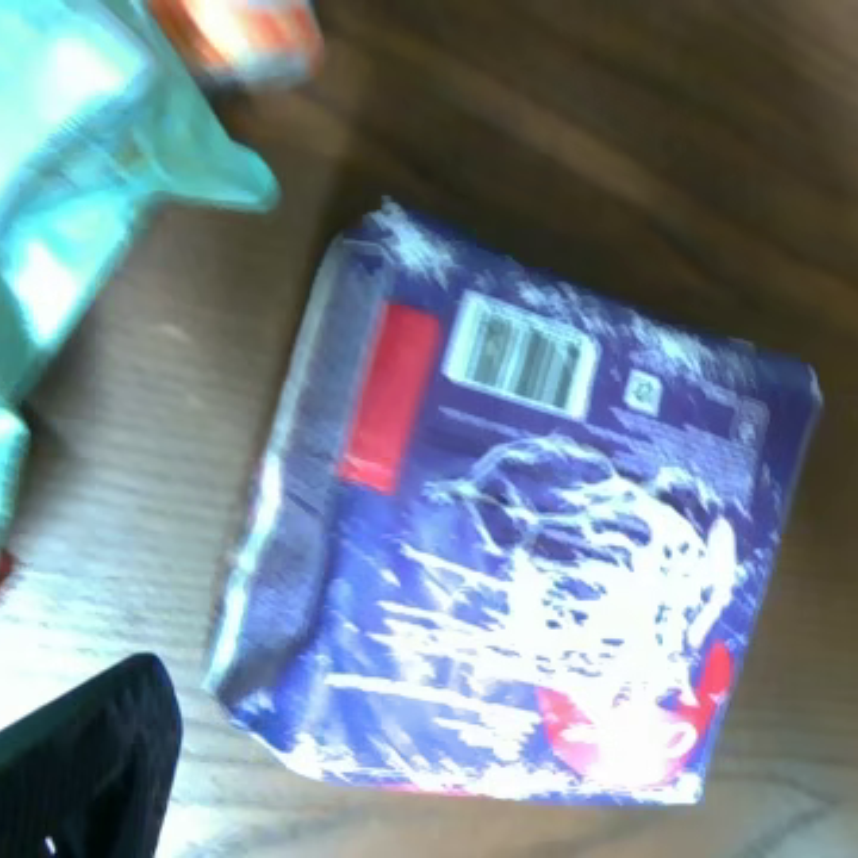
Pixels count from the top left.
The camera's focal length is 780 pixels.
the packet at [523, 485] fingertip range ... 7.6 centimeters.
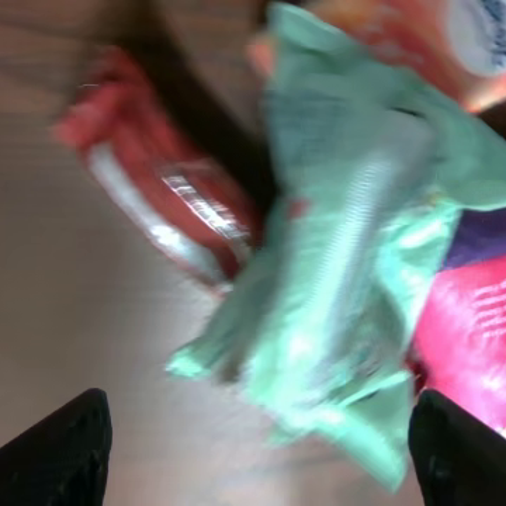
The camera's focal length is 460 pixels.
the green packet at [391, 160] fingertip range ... 6.3 centimeters.
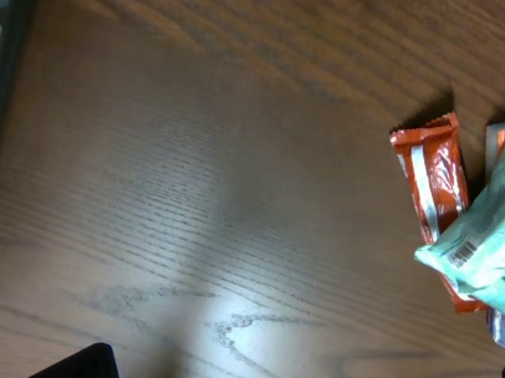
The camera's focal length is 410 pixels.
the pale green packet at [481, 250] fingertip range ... 22.4 centimeters.
